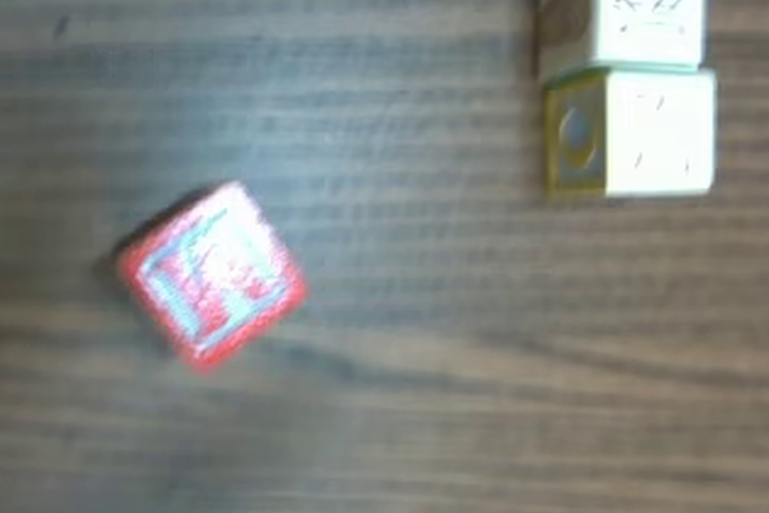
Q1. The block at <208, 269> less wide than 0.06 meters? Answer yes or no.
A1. Yes

